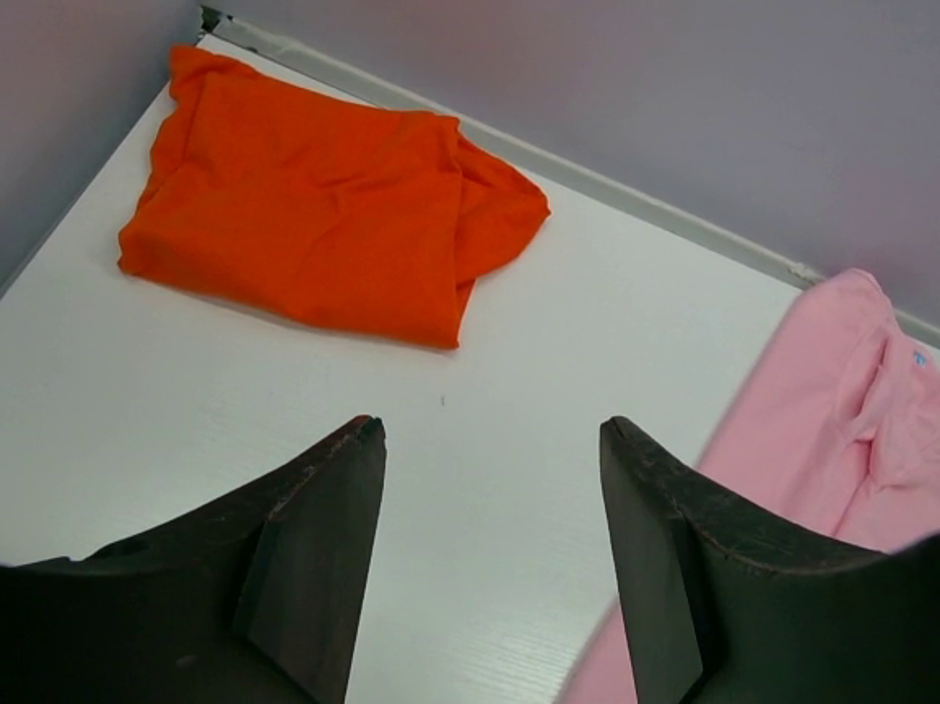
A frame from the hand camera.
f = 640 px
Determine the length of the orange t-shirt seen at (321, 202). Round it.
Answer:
Around 27 cm
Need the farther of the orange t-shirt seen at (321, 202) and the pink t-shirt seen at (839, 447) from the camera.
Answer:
The pink t-shirt
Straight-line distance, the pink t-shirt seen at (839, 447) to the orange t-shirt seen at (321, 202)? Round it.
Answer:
Around 47 cm
